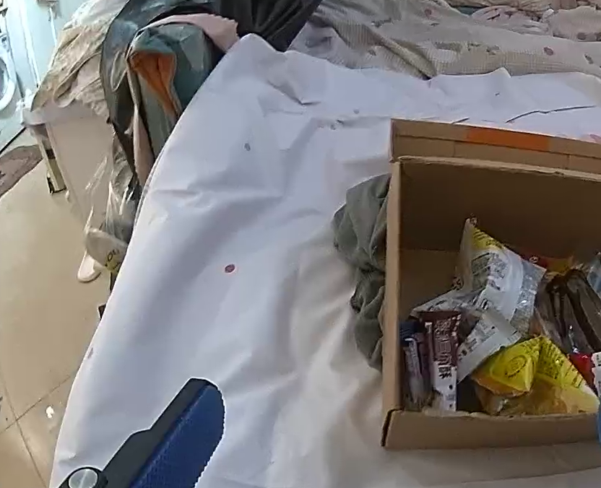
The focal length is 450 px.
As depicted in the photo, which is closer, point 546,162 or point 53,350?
point 546,162

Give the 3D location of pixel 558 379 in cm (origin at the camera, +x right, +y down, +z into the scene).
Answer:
(15.8, 8.6, 23.5)

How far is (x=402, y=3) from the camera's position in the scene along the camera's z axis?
1.214m

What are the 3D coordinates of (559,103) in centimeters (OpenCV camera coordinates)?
(47.2, -27.4, 70.4)

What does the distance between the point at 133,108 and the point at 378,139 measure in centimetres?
35.3

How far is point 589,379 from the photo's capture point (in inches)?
9.68

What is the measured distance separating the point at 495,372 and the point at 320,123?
44.9 centimetres

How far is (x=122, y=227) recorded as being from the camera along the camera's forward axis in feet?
2.329

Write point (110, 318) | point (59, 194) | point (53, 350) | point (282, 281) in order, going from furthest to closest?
point (59, 194) → point (53, 350) → point (282, 281) → point (110, 318)

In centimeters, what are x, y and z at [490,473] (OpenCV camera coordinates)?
(12.0, 15.5, 24.8)

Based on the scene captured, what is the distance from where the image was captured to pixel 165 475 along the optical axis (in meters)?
0.083

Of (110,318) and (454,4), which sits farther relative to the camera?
(454,4)

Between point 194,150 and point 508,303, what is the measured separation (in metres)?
0.364

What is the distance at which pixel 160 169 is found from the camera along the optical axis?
0.473 metres

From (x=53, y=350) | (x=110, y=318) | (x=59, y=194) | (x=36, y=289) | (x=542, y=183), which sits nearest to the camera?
(x=542, y=183)

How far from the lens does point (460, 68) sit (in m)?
0.846

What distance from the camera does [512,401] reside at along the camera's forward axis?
0.244 meters

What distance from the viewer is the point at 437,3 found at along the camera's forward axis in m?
1.172

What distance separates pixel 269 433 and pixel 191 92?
16.47 inches

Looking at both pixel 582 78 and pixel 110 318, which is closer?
pixel 110 318

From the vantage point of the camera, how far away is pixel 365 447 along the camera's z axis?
280mm

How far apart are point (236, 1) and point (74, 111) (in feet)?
1.196

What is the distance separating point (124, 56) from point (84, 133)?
8.63 inches
